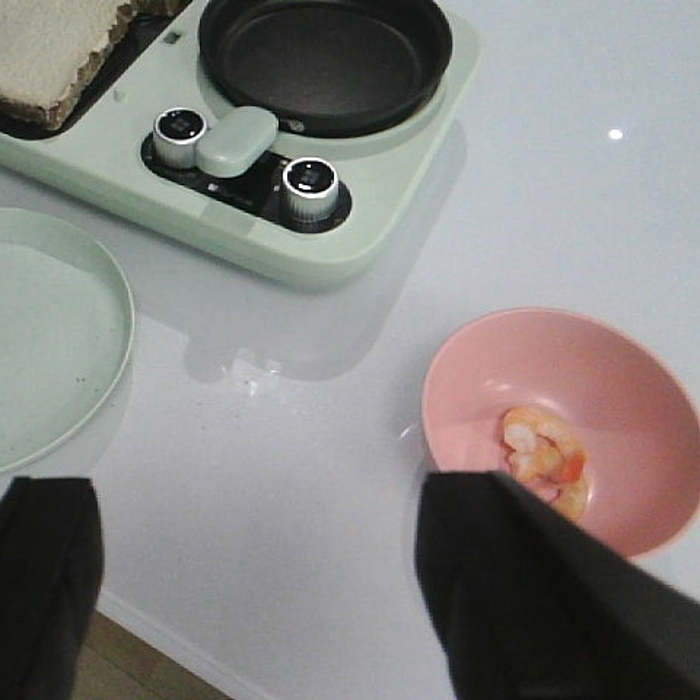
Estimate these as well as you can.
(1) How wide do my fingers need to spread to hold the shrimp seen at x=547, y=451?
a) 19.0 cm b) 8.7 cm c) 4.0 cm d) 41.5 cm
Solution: c
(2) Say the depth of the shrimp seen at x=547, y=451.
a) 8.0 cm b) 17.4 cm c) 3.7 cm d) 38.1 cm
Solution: d
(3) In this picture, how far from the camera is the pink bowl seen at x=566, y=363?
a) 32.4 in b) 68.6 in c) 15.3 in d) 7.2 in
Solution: c
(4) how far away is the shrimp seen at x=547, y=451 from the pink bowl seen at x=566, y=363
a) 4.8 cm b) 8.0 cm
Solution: a
